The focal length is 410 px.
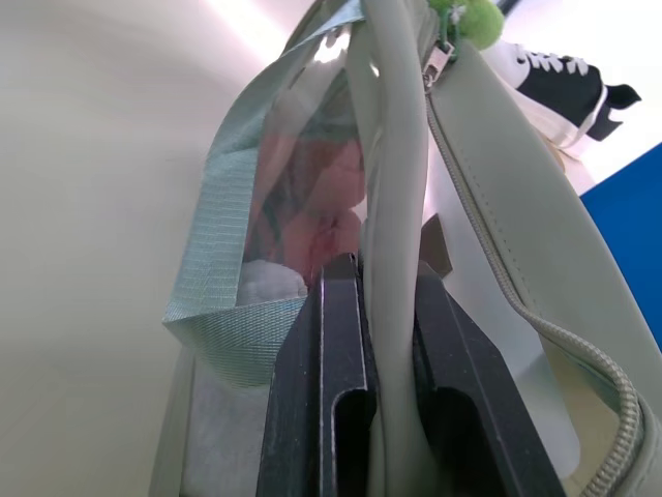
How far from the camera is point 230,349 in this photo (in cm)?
10.5

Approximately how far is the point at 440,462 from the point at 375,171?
52 millimetres

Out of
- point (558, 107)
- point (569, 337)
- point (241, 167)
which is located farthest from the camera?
point (558, 107)

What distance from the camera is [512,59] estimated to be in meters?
0.59

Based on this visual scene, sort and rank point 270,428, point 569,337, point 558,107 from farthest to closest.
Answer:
1. point 558,107
2. point 569,337
3. point 270,428

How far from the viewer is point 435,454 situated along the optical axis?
0.06 m

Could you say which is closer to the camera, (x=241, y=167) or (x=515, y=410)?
(x=515, y=410)

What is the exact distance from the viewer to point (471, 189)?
0.11m

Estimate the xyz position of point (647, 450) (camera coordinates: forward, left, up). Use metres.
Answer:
(0.062, -0.049, -0.031)

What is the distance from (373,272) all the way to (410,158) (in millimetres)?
24

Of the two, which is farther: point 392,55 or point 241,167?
point 241,167

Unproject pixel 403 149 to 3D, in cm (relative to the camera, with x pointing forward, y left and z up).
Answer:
(7.9, -1.5, 1.9)

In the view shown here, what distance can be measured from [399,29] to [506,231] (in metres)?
0.06

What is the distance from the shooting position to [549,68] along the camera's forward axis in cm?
59.5

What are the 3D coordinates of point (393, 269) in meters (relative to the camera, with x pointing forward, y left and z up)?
(0.070, -0.012, -0.004)

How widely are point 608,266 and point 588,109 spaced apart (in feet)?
2.19

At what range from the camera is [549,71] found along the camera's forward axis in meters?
0.59

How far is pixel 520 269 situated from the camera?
98mm

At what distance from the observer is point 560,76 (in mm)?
595

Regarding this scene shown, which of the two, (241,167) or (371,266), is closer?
(371,266)

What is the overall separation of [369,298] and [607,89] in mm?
743

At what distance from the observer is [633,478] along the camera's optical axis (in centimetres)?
6.0
